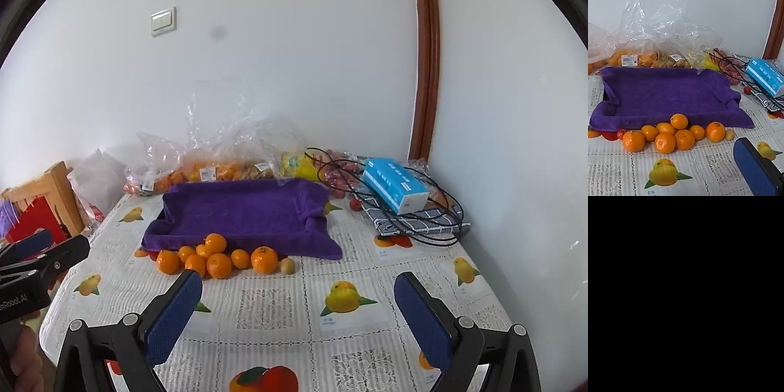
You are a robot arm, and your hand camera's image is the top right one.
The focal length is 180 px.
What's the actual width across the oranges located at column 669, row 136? around 40 mm
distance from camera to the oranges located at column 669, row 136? around 329 mm
